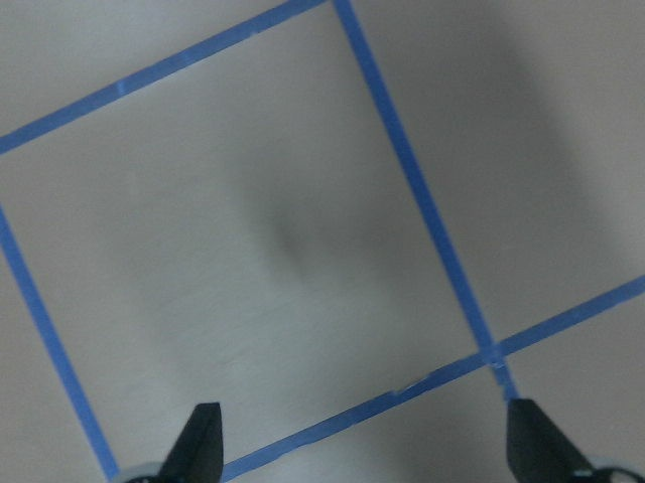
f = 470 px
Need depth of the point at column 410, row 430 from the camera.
28.8 cm
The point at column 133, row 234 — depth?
28.4 cm
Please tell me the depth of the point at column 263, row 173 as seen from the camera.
28.3 cm
